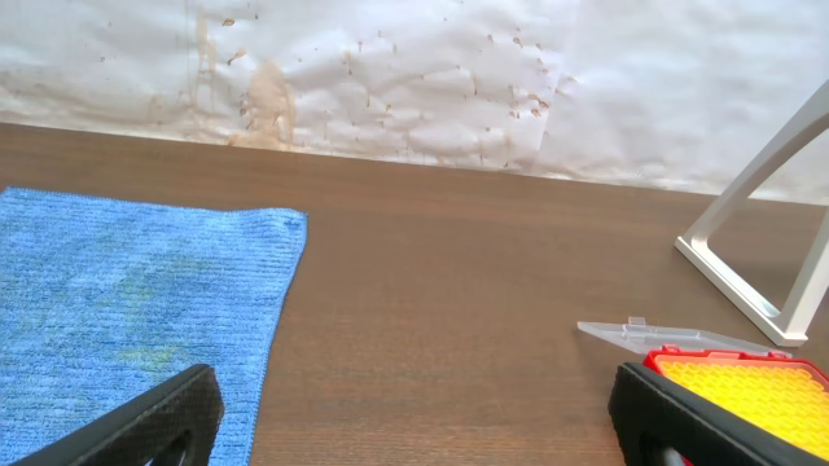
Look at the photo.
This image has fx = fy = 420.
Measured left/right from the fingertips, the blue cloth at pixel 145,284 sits 222 mm left.
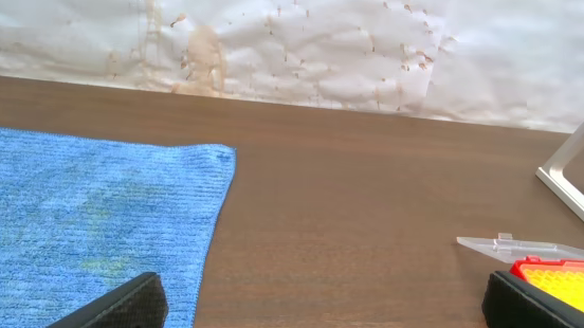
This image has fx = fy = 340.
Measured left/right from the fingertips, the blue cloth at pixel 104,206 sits 221 mm left.
